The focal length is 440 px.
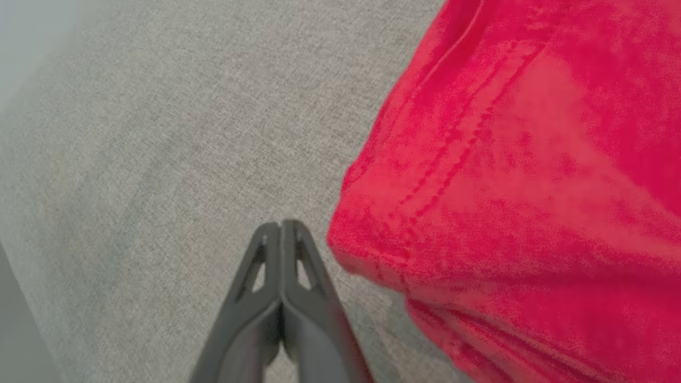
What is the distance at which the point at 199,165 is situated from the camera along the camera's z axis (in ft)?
0.660

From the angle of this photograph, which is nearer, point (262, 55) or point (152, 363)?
point (152, 363)

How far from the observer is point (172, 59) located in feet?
0.854

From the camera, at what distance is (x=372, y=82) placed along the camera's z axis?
0.183m

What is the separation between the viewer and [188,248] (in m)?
0.181

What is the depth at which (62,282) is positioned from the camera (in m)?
0.211

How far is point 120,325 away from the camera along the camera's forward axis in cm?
18.0

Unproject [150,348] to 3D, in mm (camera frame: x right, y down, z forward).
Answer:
(-76, 64, 167)

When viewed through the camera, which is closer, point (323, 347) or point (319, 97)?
point (323, 347)

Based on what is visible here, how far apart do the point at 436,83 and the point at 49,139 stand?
0.281 meters

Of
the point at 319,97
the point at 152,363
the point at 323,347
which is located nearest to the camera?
the point at 323,347

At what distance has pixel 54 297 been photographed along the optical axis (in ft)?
0.687

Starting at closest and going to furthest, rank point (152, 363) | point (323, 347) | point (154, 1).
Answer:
point (323, 347) → point (152, 363) → point (154, 1)

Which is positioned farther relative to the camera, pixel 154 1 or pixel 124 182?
pixel 154 1

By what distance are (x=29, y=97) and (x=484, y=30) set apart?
372 millimetres

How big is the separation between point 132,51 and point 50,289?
0.169 m

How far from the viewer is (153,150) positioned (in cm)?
22.2

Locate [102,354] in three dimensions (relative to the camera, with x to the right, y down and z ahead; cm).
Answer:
(-10.3, 7.2, 17.7)

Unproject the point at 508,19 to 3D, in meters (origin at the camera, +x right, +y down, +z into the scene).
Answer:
(0.041, -0.042, 0.116)

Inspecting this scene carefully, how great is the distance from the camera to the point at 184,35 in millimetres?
268

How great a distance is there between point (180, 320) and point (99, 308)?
5.5 cm

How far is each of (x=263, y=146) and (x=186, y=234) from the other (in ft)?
0.170
